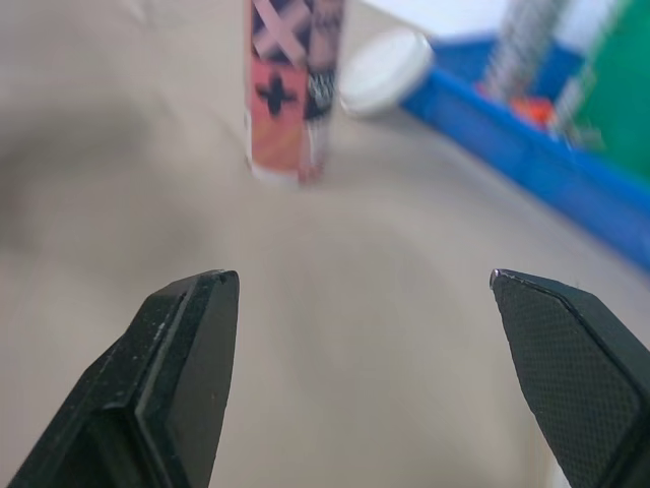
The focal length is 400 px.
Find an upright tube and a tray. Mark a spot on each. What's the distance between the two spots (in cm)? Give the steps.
Upright tube: pixel (296, 87), depth ~ 27.1 cm
Tray: pixel (527, 153), depth ~ 33.3 cm
Offset in the image plane ~ 19.1 cm
Depth offset = 33.3 - 27.1 = 6.2 cm
Total distance = sqrt(offset in the image plane**2 + depth offset**2) = sqrt(19.1**2 + 6.2**2) = 20.1 cm
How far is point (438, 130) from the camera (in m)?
0.401
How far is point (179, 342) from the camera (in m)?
0.064
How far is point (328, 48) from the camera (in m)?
0.266
